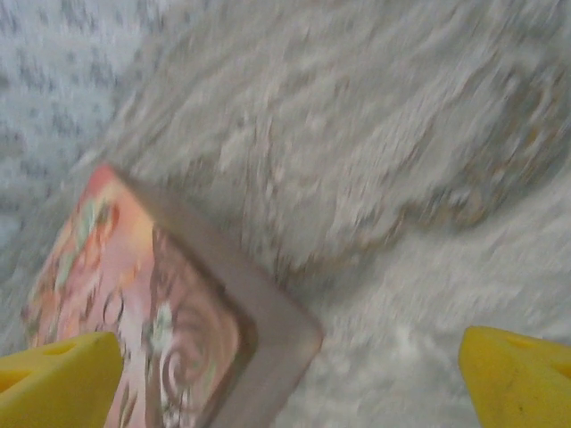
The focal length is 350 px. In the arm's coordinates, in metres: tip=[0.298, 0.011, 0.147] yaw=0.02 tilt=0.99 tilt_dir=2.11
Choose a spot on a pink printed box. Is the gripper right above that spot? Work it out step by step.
Pink printed box: at (219, 347)
Spot straight below the gripper: (431, 342)
Error right in the image ~ -0.085 m
Error up in the image ~ 0.000 m
Image right, in the arm's axes = (cos(yaw), sin(yaw)) = (cos(0.02), sin(0.02)) = (1.000, 0.020)
Image up, in the arm's axes = (-sin(yaw), cos(yaw)) = (-0.020, 1.000)
Move = error right * image right + error up * image up = -0.085 * (1.000, 0.020) + 0.000 * (-0.020, 1.000) = (-0.085, -0.002) m
Goal = tip + move = (0.298, 0.011) + (-0.085, -0.002) = (0.213, 0.009) m
Distance to move = sqrt((-0.085)**2 + (-0.002)**2) = 0.085 m
Lined up (within 0.02 m)? 0.085 >= 0.02, so no
